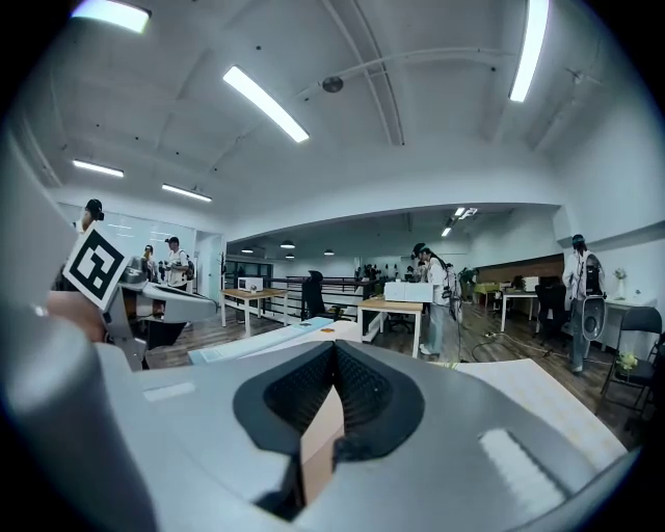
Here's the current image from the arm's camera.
Pick the nearer of the spot at pixel (314, 280) and the spot at pixel (220, 183).
the spot at pixel (314, 280)
The spot at pixel (320, 201) and the spot at pixel (222, 248): how much farther off is the second one?
1.40 m
Compare the spot at pixel (357, 243) with the spot at pixel (391, 148): which one is closer to the camera?
the spot at pixel (391, 148)
